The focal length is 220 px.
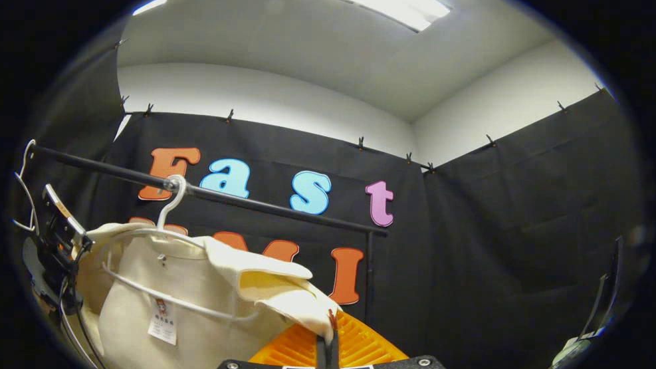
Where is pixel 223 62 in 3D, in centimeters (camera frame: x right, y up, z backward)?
(-105.2, 150.1, -167.2)

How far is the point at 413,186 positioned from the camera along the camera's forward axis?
4.631ft

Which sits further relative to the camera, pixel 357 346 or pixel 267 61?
pixel 267 61

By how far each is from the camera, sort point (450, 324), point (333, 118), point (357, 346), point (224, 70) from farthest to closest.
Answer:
point (333, 118) → point (224, 70) → point (450, 324) → point (357, 346)

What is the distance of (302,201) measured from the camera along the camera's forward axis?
1.07 metres

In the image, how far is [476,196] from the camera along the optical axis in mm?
1126

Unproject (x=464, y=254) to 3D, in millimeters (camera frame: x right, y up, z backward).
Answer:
(828, -448, -1022)

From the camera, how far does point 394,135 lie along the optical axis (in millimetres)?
2599

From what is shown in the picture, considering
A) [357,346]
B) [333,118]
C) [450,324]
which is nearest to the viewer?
[357,346]

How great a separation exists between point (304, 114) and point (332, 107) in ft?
1.36

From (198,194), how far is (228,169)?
0.76 m

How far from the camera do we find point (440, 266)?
1.11 meters

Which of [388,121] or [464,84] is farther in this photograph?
[388,121]

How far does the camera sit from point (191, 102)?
1424 mm

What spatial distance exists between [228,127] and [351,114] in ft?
5.50

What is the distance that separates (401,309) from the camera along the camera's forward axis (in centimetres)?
95.2

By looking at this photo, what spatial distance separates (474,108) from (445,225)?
66.16 inches

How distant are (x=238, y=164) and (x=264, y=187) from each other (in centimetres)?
19.9

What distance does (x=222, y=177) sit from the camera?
953 mm

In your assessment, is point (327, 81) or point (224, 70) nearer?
point (224, 70)

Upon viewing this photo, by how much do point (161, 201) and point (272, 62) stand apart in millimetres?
2046

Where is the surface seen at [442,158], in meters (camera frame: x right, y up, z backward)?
(1.265, 0.363, -2.119)

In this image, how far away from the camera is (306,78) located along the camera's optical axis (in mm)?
2229
